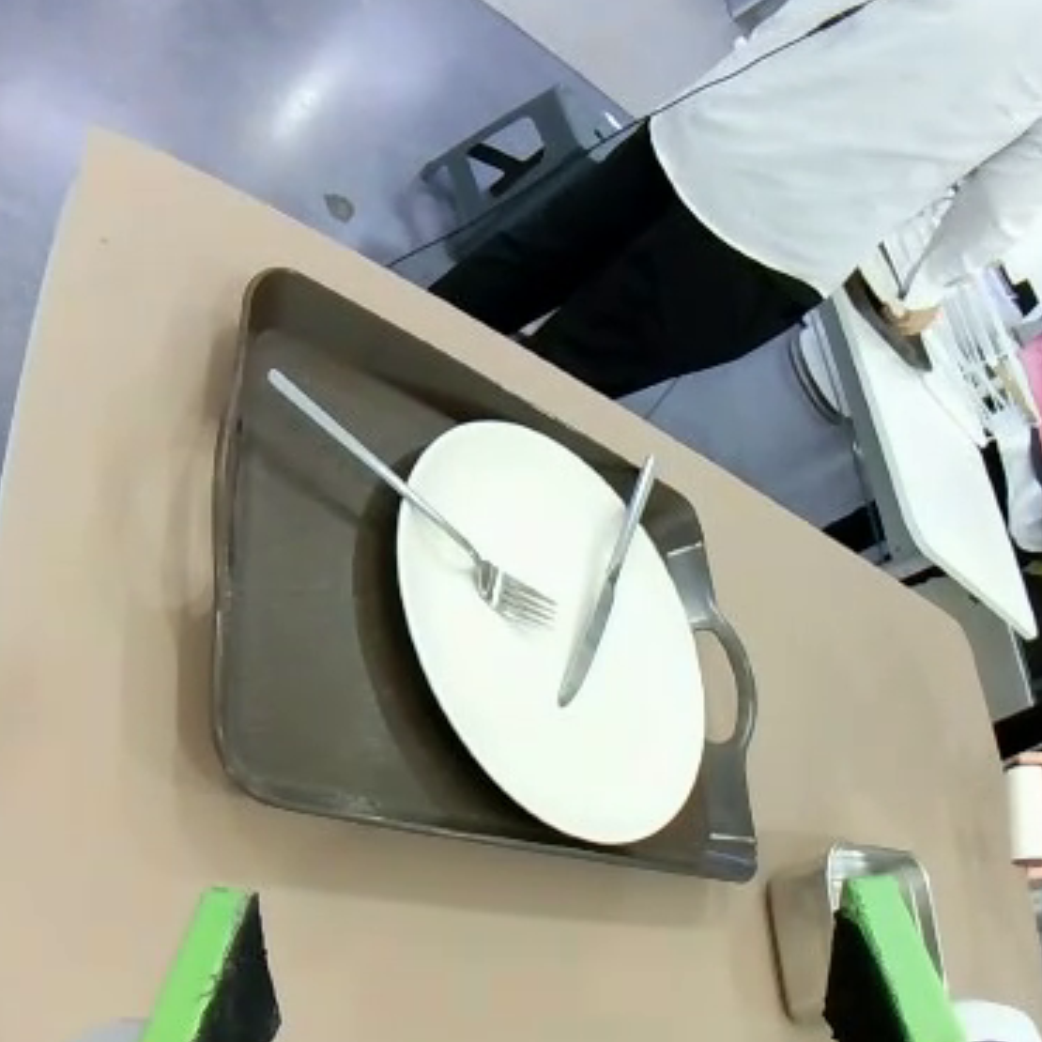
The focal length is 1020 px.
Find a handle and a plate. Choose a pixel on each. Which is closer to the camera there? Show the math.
Handle: pixel (302, 401), depth ≈ 48.4 cm
Plate: pixel (604, 767), depth ≈ 56.6 cm
Depths: 48.4 < 56.6
Closer: handle
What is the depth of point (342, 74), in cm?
215.2
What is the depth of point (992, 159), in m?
1.012
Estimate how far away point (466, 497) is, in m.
0.563
